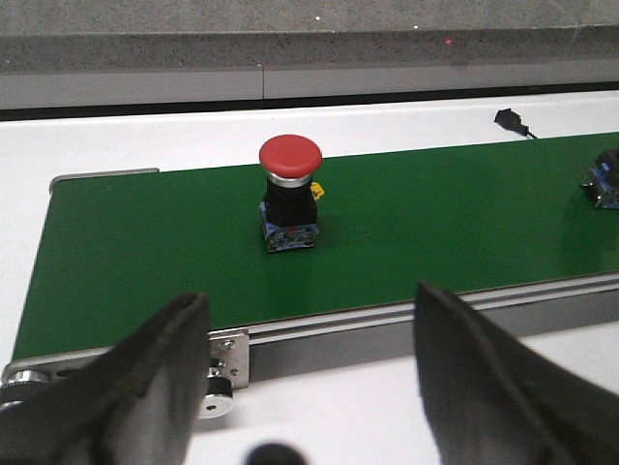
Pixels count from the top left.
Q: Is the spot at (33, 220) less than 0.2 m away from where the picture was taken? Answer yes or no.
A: No.
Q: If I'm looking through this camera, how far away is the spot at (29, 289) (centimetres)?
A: 29.4
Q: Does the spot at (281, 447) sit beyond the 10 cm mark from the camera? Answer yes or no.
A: Yes.
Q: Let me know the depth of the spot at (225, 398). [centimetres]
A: 28.2
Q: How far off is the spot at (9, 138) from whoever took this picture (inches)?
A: 19.6
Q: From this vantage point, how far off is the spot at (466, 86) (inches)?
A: 24.1
